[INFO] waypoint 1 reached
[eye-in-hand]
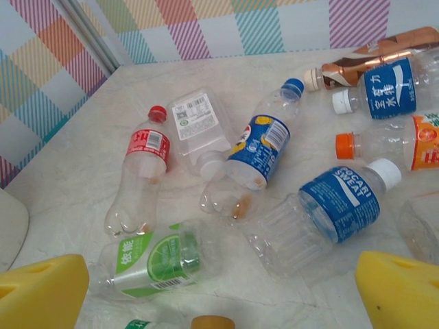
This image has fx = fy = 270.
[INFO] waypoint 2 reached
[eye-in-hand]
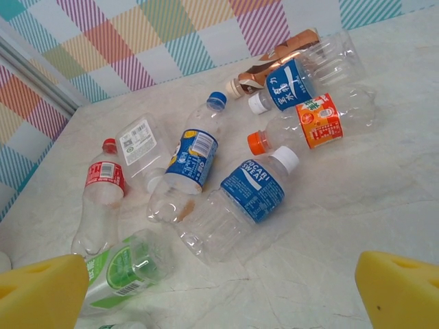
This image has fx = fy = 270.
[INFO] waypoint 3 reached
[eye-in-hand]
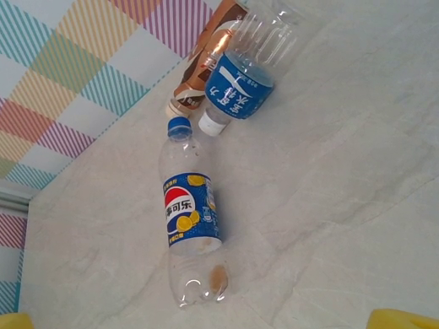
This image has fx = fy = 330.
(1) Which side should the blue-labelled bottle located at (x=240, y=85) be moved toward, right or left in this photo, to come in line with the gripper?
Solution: Left.
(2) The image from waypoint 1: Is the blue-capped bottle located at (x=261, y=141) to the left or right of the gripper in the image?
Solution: Right.
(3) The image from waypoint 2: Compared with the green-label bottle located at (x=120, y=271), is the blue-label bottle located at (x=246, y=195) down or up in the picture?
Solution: Up.
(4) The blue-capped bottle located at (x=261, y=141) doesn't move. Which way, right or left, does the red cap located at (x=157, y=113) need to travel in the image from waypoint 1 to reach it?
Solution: Right.
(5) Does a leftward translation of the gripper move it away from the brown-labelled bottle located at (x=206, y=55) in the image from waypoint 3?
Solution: Yep.
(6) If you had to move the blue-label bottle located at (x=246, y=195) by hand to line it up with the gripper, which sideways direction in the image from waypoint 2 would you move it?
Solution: Left.
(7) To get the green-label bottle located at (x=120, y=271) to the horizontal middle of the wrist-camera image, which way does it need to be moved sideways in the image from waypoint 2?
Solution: Right.
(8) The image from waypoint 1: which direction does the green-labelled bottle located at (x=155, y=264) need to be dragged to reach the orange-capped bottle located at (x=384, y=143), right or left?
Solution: Right.
